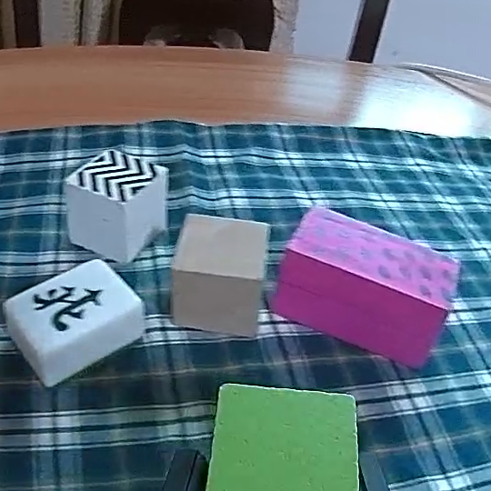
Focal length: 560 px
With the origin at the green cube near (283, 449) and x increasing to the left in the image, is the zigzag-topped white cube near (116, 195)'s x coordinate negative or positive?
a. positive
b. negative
a.
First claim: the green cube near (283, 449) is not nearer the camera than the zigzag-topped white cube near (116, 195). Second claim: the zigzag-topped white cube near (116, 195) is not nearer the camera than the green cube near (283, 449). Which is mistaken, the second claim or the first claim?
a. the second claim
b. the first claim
b.
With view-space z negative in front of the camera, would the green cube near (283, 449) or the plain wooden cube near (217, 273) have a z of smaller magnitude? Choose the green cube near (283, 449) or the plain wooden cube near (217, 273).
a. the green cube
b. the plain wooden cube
a.
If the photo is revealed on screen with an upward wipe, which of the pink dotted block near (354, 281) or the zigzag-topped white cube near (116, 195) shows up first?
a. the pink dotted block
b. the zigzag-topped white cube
a.
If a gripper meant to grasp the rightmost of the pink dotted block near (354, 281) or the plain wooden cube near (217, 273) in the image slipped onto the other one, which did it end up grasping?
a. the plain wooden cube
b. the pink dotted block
a.
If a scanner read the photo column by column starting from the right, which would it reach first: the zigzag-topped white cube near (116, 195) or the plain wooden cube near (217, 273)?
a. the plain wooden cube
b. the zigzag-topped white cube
a.
